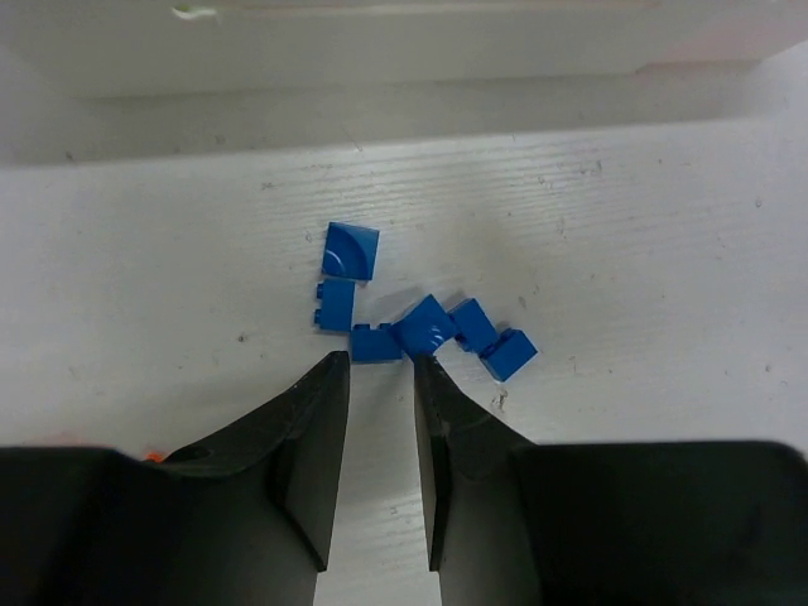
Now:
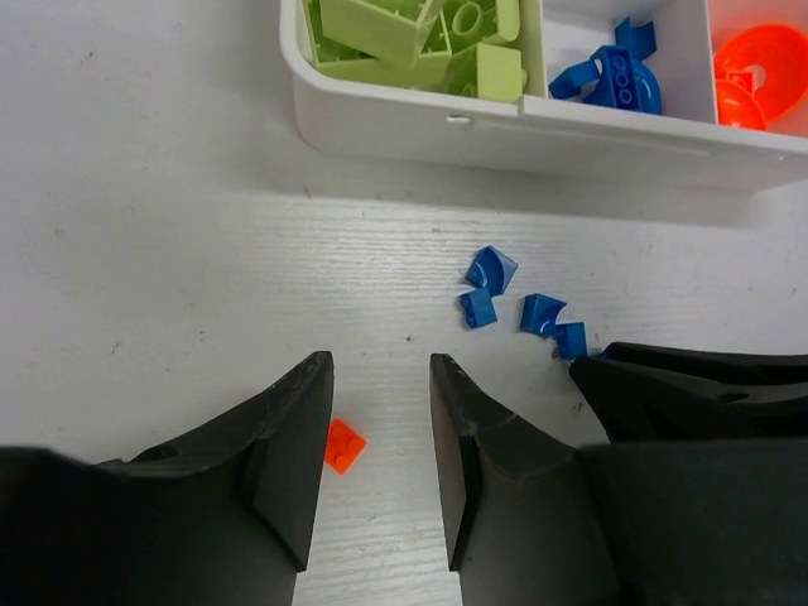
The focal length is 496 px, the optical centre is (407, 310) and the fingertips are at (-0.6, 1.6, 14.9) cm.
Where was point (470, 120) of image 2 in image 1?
[216, 12]
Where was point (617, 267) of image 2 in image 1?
[550, 201]
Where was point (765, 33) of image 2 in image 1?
out of view
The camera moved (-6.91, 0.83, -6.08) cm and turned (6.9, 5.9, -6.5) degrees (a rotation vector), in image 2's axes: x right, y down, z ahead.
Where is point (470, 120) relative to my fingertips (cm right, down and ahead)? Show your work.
Match in image 1: (216, 12)
Lens distortion: small
Corrected for the turn = (216, 12) rotated by (-6.9, -5.9, 6.5) degrees = (201, 56)
Parallax in x = 201 - 470 = -269 px
Pixels from centre = 201 - 407 = -206 px
Depth = (focal length × move right - pixels from centre × move ahead) / parallax = (496 × (-6.91) - (-206) × (-6.08)) / (-269) = (-3427.36 - 1252.48) / (-269) = -4679.84 / (-269) = 17.4 cm
Right of the camera = (x - centre x) × depth / focal length = (470 - 407) × 17.4 / 496 = 2.2 cm
Down from the camera = (y - centre y) × depth / focal length = (120 - 310) × 17.4 / 496 = -6.7 cm
Offset = (right, down, depth) - fingertips = (2.2, -6.7, 17.4) - (-0.6, 1.6, 14.9) = (2.8, -8.3, 2.5) cm
Between the fingers? no
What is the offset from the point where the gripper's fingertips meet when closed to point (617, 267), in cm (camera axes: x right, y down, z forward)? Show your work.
Match in image 1: (550, 201)
Lens distortion: small
Corrected for the turn = (550, 201) rotated by (-6.9, -5.9, 6.5) degrees = (502, 277)
Parallax in x = 502 - 617 = -115 px
Pixels from centre = 502 - 407 = 95 px
Depth = (focal length × move right - pixels from centre × move ahead) / parallax = (496 × (-6.91) - 95 × (-6.08)) / (-115) = (-3427.36 - (-577.6)) / (-115) = -2849.76 / (-115) = 24.8 cm
Right of the camera = (x - centre x) × depth / focal length = (617 - 407) × 24.8 / 496 = 10.5 cm
Down from the camera = (y - centre y) × depth / focal length = (267 - 310) × 24.8 / 496 = -2.2 cm
Offset = (right, down, depth) - fingertips = (10.5, -2.2, 24.8) - (-0.6, 1.6, 14.9) = (11.1, -3.8, 9.9) cm
Between the fingers? no
